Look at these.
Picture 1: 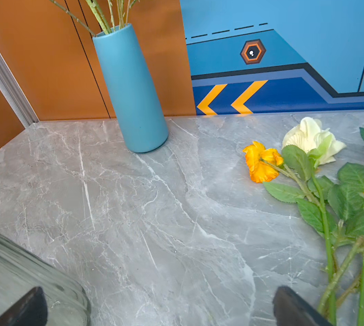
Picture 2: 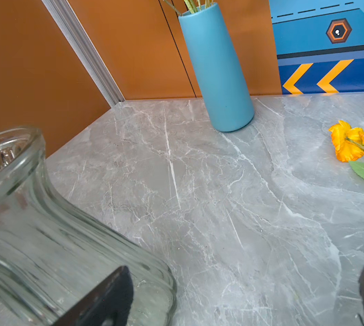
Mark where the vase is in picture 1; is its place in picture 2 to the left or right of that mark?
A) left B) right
B) right
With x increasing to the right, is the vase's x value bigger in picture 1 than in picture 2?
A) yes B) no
B) no
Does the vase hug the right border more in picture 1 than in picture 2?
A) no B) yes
A) no
